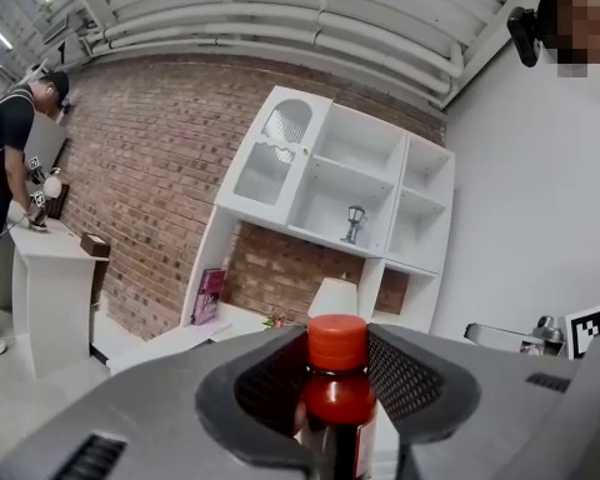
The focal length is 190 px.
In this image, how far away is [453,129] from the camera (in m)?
1.007

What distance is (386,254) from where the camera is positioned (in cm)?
70.0

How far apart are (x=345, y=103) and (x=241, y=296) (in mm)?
1434

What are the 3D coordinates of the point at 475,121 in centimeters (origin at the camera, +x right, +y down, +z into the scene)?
(111.9, -78.6, 76.8)

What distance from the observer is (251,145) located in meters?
0.753

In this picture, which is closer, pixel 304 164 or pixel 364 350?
pixel 364 350

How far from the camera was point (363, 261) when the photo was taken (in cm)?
101.2

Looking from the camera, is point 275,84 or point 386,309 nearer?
point 386,309

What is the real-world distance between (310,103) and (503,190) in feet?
3.371

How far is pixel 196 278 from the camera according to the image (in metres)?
0.743

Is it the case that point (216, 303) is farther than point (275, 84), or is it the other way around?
point (275, 84)

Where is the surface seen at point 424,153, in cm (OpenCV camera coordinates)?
(65.6, -47.3, 81.2)

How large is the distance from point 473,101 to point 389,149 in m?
0.854

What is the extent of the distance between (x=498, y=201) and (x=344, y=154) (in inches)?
34.02

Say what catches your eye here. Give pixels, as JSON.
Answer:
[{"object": "small dark bottle", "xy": [336, 409]}]

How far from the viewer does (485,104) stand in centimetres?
67.1

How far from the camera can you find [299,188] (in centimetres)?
75.4

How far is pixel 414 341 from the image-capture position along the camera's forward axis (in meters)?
0.074
